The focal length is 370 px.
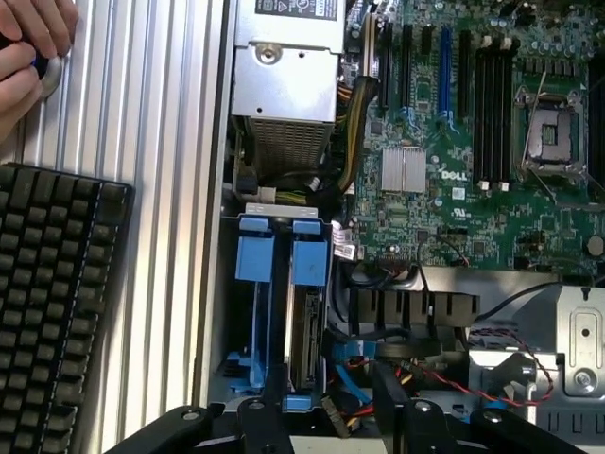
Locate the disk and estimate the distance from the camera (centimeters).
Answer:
[307, 331], 22.8 centimeters

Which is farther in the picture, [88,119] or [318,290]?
[88,119]

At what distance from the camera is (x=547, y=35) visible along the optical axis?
385 mm

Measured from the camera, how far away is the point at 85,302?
34.2cm

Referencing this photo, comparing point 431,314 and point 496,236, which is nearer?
point 431,314

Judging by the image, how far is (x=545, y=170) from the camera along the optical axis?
0.37 meters

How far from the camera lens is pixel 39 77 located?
0.36 meters

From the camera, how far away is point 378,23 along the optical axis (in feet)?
1.21

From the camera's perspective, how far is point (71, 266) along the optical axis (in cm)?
33.2

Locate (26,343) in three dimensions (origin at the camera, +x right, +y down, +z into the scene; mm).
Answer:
(-247, 101, 330)

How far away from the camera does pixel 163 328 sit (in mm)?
374

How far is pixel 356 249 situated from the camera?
1.181 feet

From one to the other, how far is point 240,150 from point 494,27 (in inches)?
12.39

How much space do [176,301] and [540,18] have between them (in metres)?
0.48

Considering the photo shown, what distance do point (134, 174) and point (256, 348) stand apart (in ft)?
0.77

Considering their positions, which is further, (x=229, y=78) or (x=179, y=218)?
(x=179, y=218)

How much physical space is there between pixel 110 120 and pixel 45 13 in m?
0.10

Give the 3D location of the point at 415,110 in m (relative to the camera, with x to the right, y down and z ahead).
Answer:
(0.114, -0.122, 0.373)
